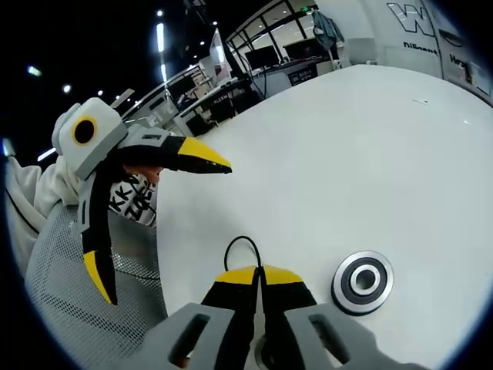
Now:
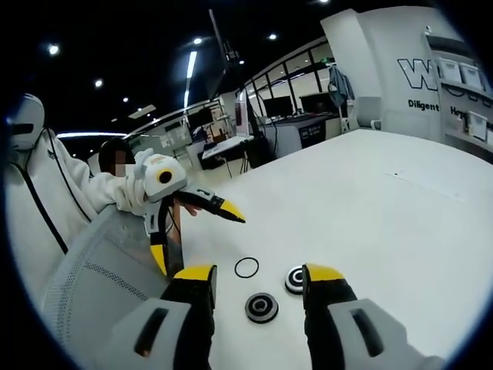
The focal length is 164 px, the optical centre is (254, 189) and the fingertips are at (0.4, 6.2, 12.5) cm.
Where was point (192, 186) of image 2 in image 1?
[135, 135]
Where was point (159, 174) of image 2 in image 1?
[74, 129]
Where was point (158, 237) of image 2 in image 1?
[91, 238]
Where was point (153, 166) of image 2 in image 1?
[68, 121]
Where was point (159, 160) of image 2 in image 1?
[76, 110]
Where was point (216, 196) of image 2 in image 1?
[171, 137]
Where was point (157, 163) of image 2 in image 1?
[72, 115]
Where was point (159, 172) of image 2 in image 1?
[74, 126]
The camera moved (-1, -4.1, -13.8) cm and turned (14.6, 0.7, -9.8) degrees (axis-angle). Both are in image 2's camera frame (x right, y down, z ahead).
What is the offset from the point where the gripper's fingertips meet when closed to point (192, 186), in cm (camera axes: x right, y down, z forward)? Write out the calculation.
Same point in image 1: (135, 135)
Lens distortion: too large to triangulate
Depth by eye ≈ 28.1 cm
Right of the camera ≈ -11.3 cm
Down from the camera ≈ -0.5 cm
Offset = (right, down, depth) - fingertips = (-11.3, -0.5, 28.1) - (0.4, 6.2, 12.5) = (-11.7, -6.7, 15.6) cm
Is that point where the fingertips would close? no
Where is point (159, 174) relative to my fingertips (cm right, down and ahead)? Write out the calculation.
Same point in image 1: (74, 129)
Lens distortion: too large to triangulate
Depth by eye ≈ 21.7 cm
Right of the camera ≈ -14.3 cm
Down from the camera ≈ -2.3 cm
Offset = (right, down, depth) - fingertips = (-14.3, -2.3, 21.7) - (0.4, 6.2, 12.5) = (-14.7, -8.5, 9.2) cm
Is that point where the fingertips would close? no
